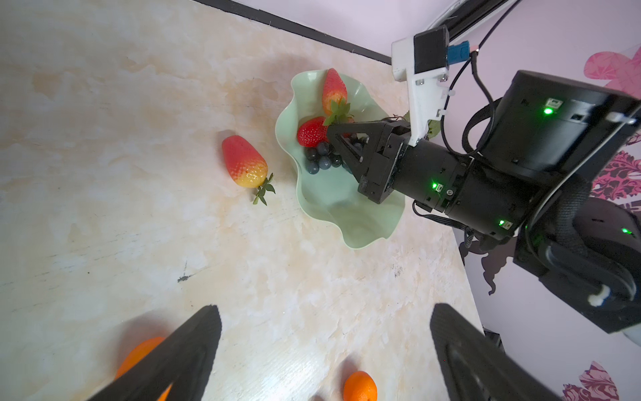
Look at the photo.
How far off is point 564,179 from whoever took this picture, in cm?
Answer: About 15.4 centimetres from the camera.
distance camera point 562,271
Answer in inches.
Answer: The depth is 6.1 inches.
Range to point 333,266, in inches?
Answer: Maybe 12.3 inches.
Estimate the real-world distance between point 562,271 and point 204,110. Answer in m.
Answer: Straight line: 0.342 metres.
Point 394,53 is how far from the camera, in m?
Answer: It's roughly 0.199 metres from the lens.
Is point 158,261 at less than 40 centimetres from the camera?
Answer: yes
